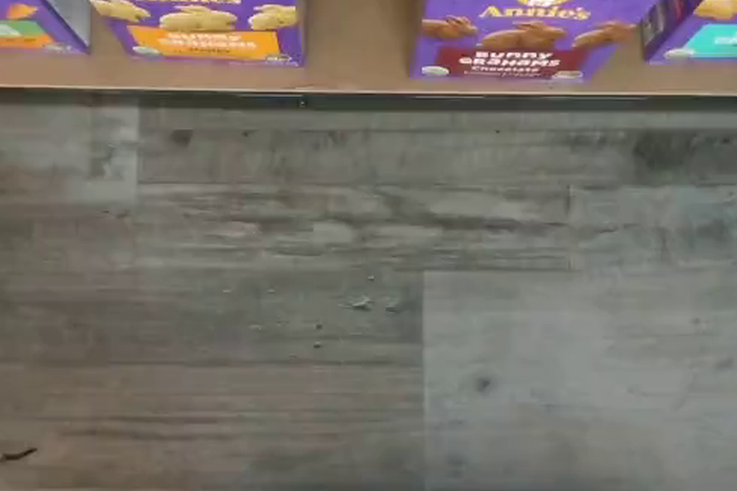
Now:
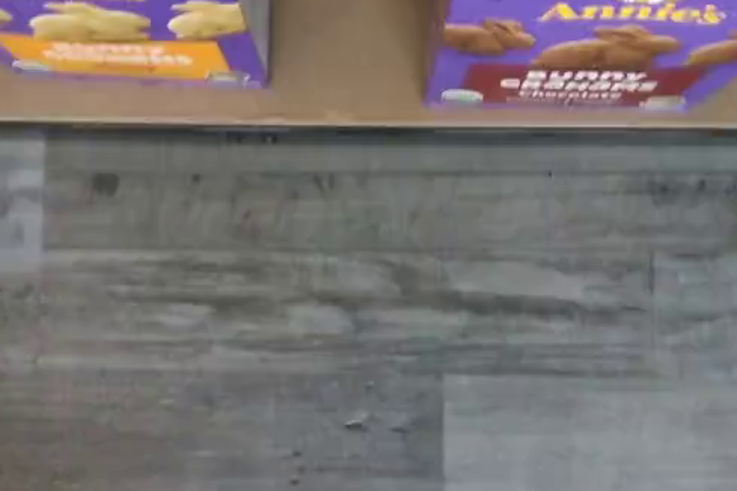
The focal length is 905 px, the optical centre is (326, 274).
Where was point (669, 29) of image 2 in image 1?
[558, 22]
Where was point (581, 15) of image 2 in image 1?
[504, 14]
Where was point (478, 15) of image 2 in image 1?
[442, 14]
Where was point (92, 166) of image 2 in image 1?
[173, 125]
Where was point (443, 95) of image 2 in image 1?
[423, 70]
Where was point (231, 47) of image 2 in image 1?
[284, 36]
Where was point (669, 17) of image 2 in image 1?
[557, 15]
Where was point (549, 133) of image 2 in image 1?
[497, 101]
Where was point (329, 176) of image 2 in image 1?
[341, 132]
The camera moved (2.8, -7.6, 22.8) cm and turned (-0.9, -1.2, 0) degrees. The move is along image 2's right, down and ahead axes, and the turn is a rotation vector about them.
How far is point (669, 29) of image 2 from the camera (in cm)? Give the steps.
Match in image 1: (558, 22)
Lens distortion: small
Corrected for the turn = (558, 22) rotated by (0.9, 1.2, 0) degrees = (579, 5)
Shift in x = 579 − 669 = -90 px
Pixels from centre = 579 − 326 = 253 px
Depth = (focal length × move right − pixels from centre × move ahead) / shift = (905 × 2.8 − 253 × 22.8) / (-90) = (2534 − 5768.4) / (-90) = -3234.4 / (-90) = 35.9 cm
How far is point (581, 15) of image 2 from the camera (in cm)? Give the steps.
Match in image 1: (504, 14)
Lens distortion: small
Corrected for the turn = (504, 14) rotated by (0.9, 1.2, 0) degrees = (525, -3)
Shift in x = 525 − 581 = -56 px
Pixels from centre = 525 − 326 = 199 px
Depth = (focal length × move right − pixels from centre × move ahead) / shift = (905 × 2.8 − 199 × 22.8) / (-56) = (2534 − 4537.2) / (-56) = -2003.2 / (-56) = 35.8 cm
